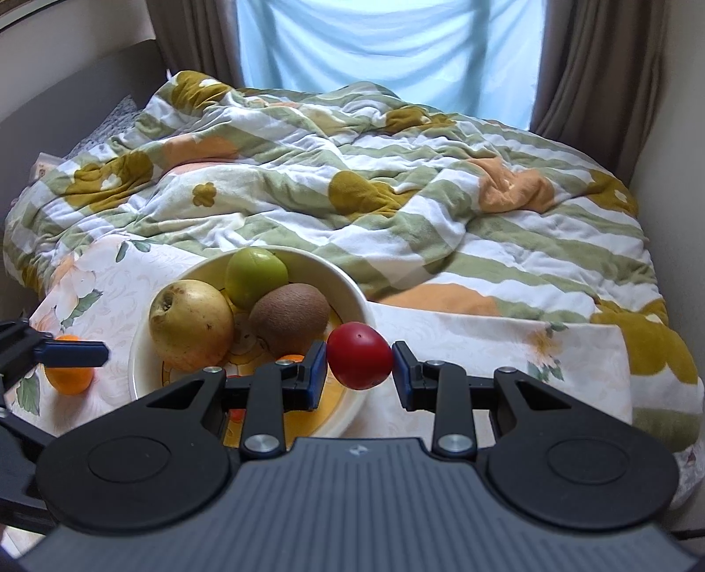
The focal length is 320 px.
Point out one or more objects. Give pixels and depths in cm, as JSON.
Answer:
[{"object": "tomato", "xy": [359, 361], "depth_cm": 12.2}, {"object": "bowl", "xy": [353, 291], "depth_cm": 25.3}]

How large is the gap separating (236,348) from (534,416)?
0.779 ft

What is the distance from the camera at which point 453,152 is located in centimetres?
79.1

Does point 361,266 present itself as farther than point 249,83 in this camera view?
No

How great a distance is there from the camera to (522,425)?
0.191 feet

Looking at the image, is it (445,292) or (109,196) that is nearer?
(445,292)

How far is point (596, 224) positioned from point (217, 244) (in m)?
0.84

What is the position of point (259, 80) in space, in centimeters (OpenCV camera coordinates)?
(-47.2, -92.8, 136.2)

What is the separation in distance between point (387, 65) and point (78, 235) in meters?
1.27

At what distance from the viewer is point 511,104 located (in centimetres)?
112.2

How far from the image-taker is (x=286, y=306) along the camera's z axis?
231 millimetres

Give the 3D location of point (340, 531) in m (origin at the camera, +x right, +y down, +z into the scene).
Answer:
(-0.002, 0.038, 0.036)

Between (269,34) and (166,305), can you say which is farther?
(269,34)

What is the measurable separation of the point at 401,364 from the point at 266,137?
33.05 inches

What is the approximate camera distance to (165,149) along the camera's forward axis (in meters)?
0.79

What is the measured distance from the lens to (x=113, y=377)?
0.762ft

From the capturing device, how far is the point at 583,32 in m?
0.65

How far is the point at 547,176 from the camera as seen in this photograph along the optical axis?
690 millimetres
